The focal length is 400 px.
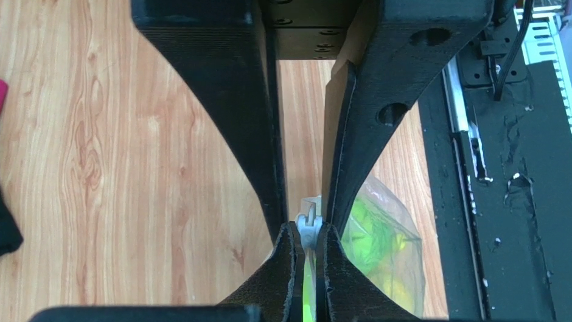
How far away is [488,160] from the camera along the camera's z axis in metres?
0.401

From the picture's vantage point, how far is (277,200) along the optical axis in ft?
0.459

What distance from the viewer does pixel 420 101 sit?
0.435m

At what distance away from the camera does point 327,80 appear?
0.448 m

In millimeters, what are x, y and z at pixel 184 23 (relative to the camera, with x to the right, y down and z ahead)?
(-18, -25, 74)

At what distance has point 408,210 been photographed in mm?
396

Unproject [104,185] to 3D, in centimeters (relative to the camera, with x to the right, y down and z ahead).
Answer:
(-19.5, 2.7, 43.8)

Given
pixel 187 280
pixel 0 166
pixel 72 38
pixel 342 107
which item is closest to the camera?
pixel 342 107

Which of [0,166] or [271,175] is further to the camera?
[0,166]

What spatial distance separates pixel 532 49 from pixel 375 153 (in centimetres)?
40.8

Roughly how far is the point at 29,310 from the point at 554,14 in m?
0.651

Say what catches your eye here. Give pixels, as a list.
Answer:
- bag [385,238]

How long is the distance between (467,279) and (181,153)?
328mm

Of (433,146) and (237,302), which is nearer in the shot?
(237,302)

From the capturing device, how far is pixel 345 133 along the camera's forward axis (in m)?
0.118

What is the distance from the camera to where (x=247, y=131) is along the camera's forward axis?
0.116m

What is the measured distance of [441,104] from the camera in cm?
43.1
